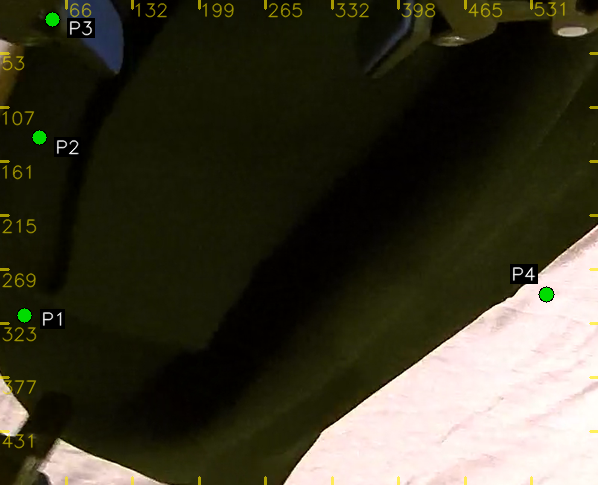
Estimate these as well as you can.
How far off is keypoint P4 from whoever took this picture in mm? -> 429
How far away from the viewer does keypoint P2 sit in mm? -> 237
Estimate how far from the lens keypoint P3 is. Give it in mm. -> 94
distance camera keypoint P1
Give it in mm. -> 286
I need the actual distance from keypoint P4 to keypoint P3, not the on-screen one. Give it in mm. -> 429
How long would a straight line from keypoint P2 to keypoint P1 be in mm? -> 108
